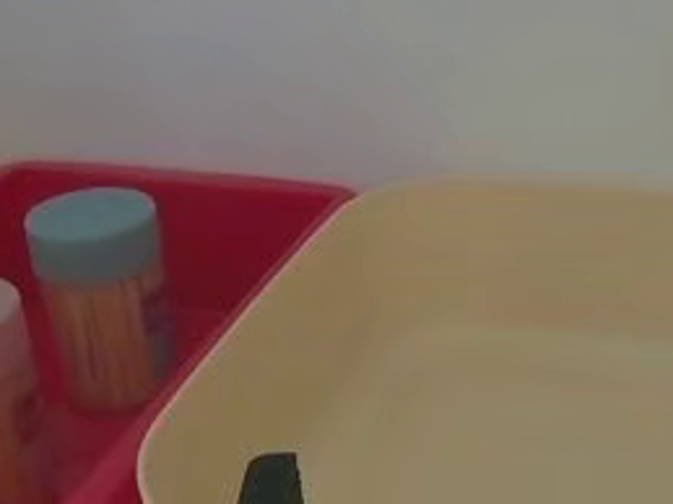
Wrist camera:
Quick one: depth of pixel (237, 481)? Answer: 338 mm
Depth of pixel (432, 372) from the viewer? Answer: 455 mm
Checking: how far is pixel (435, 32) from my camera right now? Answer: 446 mm
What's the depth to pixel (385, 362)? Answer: 457 mm
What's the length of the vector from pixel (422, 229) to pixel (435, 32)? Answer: 87 mm
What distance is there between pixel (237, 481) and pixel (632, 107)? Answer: 229 mm
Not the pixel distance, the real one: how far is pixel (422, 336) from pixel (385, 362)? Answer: 25 mm
